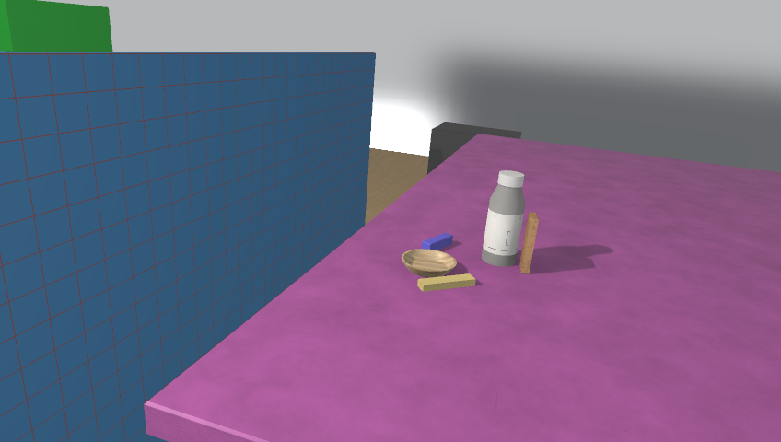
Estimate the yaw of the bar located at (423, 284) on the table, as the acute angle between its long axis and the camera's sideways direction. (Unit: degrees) 21 deg
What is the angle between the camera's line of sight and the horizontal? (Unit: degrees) 19 deg
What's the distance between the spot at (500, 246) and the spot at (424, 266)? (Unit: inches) 4 in
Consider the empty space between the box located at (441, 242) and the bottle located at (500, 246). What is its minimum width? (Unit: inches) 2 in
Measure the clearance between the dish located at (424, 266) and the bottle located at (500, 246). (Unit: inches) 2 in
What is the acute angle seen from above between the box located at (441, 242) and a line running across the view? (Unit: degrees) 50 deg
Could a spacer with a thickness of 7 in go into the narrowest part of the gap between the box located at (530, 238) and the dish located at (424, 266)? no
